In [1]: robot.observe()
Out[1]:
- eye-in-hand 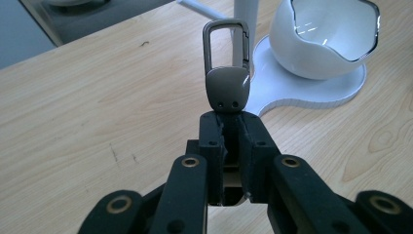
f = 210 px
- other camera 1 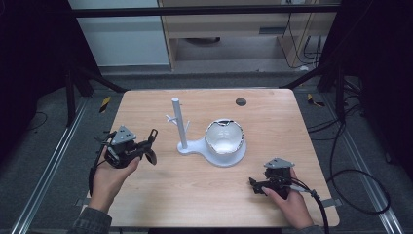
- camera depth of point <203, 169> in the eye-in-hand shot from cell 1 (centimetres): 7.0
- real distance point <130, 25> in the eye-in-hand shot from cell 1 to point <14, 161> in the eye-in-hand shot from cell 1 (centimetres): 30.6
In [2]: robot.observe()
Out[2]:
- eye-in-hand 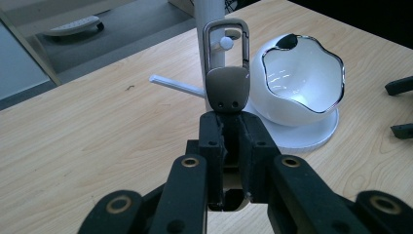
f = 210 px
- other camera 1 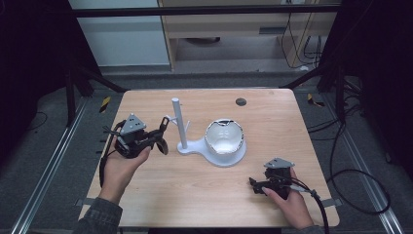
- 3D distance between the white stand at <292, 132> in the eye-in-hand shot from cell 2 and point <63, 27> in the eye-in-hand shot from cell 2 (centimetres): 187.4
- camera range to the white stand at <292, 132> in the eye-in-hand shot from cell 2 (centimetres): 31.3
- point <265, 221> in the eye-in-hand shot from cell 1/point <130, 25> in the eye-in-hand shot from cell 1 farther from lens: point <130, 25> in the eye-in-hand shot from cell 1
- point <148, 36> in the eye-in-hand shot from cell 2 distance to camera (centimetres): 164.4
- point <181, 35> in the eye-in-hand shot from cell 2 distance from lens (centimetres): 52.2
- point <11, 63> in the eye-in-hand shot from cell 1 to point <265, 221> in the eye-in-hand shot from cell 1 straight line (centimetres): 155.9
